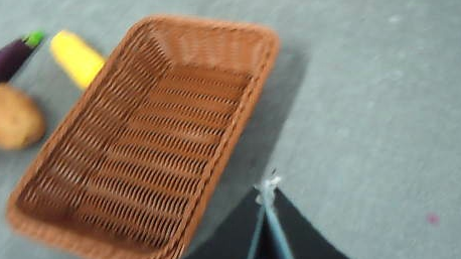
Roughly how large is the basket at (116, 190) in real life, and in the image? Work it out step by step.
Actual size ≈ 27.6 cm
Opposite edges: (82, 256), (195, 18)
Size in the image = √((195 - 82)² + (256 - 18)²) = 263 px
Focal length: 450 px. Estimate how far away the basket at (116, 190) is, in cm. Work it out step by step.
Depth = focal length × actual size / size in the image = 450 × 27.6 / 263 = 47.2 cm
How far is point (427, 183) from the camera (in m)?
0.429
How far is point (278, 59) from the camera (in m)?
0.560
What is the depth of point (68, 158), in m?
0.464
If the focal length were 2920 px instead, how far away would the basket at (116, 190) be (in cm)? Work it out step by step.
Depth = focal length × actual size / size in the image = 2920 × 27.6 / 263 = 306.4 cm
